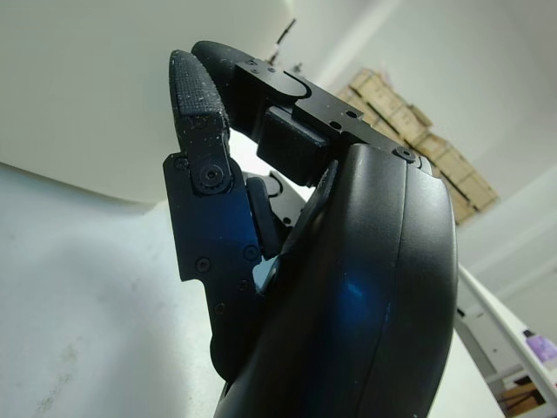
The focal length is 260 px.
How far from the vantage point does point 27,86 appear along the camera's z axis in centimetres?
13.5

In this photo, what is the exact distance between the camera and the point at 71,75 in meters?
0.139

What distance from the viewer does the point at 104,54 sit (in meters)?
0.137

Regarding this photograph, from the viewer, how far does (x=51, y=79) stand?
0.137 meters

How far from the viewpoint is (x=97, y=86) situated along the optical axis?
147mm
